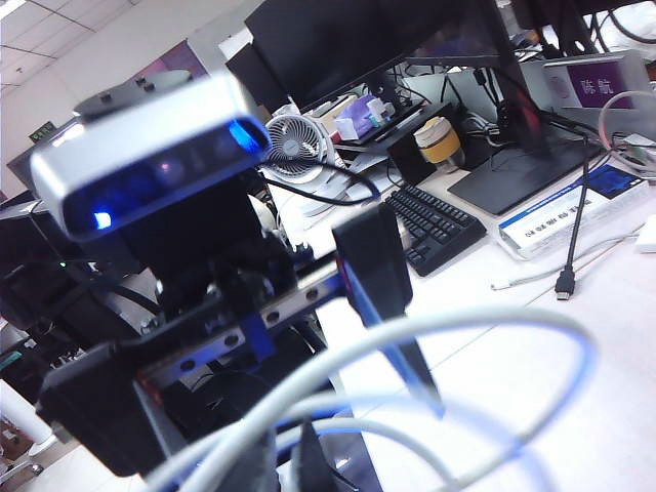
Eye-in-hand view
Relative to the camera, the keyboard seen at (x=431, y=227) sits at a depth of 0.844 metres.
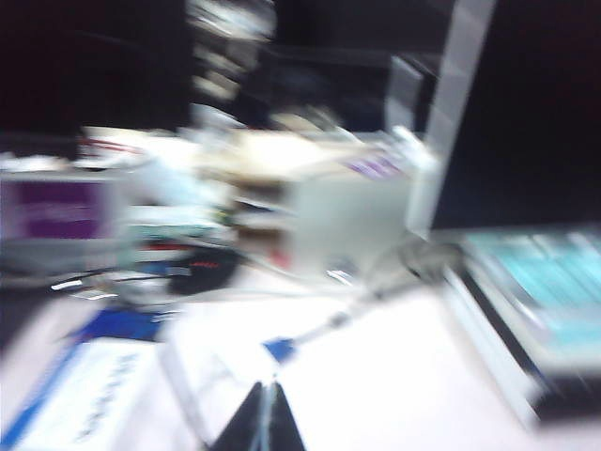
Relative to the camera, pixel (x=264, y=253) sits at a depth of 0.663 metres.
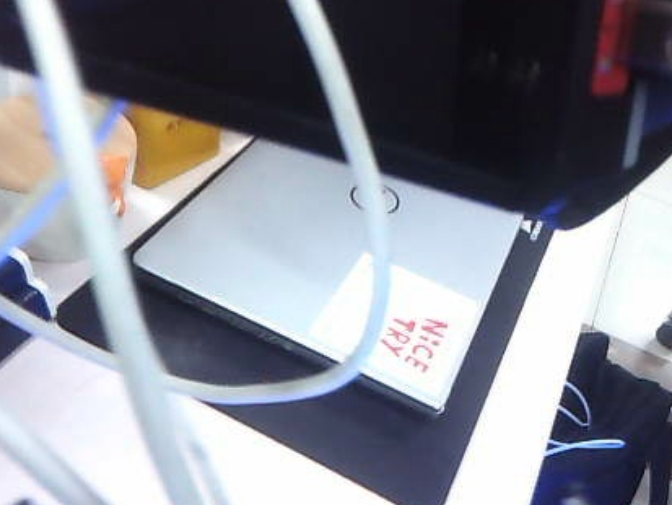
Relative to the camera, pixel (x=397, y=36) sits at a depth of 0.112 metres.
